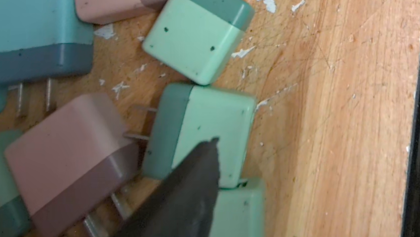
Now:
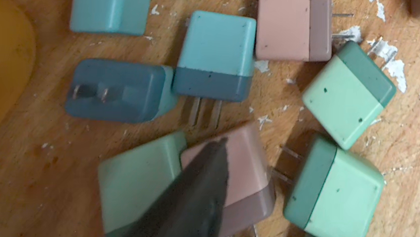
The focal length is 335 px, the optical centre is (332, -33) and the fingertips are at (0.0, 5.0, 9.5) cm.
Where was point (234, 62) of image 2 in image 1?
[48, 31]
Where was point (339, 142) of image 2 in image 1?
[194, 79]
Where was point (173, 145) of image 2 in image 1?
out of view
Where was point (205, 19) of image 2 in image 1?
out of view
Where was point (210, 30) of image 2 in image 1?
[12, 4]
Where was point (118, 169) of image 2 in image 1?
out of view
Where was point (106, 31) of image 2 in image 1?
out of view
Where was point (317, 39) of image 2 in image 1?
out of view
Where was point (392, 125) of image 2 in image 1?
[267, 48]
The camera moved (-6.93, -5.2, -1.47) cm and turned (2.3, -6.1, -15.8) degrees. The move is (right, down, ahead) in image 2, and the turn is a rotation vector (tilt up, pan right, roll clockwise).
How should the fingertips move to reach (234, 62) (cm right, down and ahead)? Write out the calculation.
In image 1: (48, 31)
Lens distortion: small
With the camera's turn undone = (48, 31) rotated by (-2.3, 6.1, 15.8) degrees = (96, -30)
Parallax in x = 96 - 234 = -138 px
Pixels from centre = 96 - 332 = -236 px
Depth = (focal length * move right - pixels from centre * move ahead) / parallax = (335 * (-6.93) - (-236) * (-1.47)) / (-138) = (-2321.55 - 346.92) / (-138) = -2668.47 / (-138) = 19.3 cm
Right of the camera ~ -5.7 cm
Down from the camera ~ 5.1 cm
Offset = (right, down, depth) - fingertips = (-5.7, 5.1, 19.3) - (0.0, 5.0, 9.5) = (-5.7, 0.1, 9.8) cm
Would closing now pinch that exact spot? no
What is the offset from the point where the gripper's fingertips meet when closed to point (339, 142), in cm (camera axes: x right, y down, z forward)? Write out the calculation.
In image 1: (194, 79)
Lens distortion: small
With the camera's turn undone = (194, 79) rotated by (-2.3, 6.1, 15.8) degrees = (206, 53)
Parallax in x = 206 - 339 = -133 px
Pixels from centre = 206 - 332 = -126 px
Depth = (focal length * move right - pixels from centre * move ahead) / parallax = (335 * (-6.93) - (-126) * (-1.47)) / (-133) = (-2321.55 - 185.22) / (-133) = -2506.77 / (-133) = 18.8 cm
Right of the camera ~ 0.4 cm
Down from the camera ~ 9.2 cm
Offset = (right, down, depth) - fingertips = (0.4, 9.2, 18.8) - (0.0, 5.0, 9.5) = (0.4, 4.2, 9.3) cm
Would closing now pinch that exact spot? no
